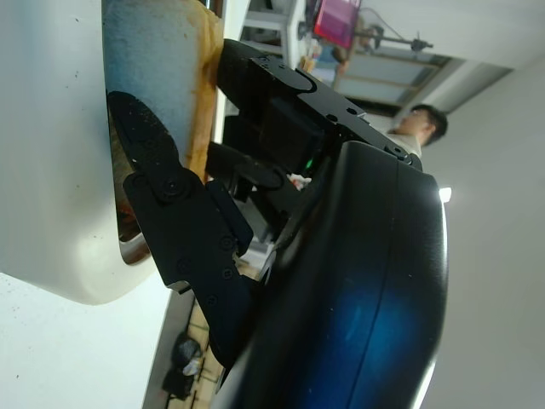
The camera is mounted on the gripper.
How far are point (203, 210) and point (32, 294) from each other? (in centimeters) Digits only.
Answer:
27.4
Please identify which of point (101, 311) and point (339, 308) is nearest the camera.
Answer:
point (339, 308)
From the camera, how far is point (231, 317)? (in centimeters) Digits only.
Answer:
6.6
